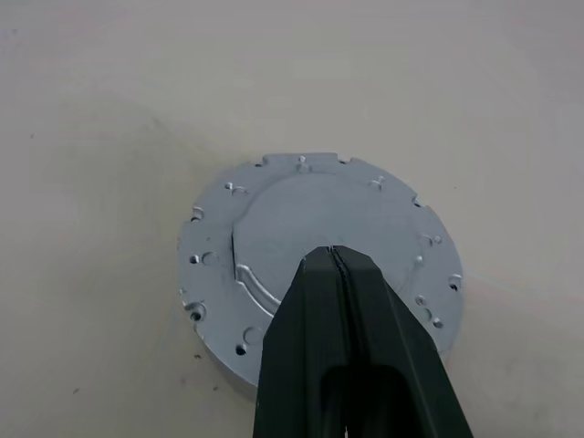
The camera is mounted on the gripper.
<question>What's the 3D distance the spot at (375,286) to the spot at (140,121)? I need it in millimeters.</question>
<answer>about 166 millimeters</answer>
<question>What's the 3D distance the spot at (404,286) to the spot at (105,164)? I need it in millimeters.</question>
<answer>about 145 millimeters</answer>
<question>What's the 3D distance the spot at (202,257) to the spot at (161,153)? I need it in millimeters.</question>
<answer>about 91 millimeters</answer>
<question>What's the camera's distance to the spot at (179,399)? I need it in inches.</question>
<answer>about 4.5 inches</answer>
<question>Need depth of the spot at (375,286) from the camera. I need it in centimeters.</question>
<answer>about 6.9 centimeters</answer>
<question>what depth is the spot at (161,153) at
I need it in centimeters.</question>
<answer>about 17.8 centimeters</answer>
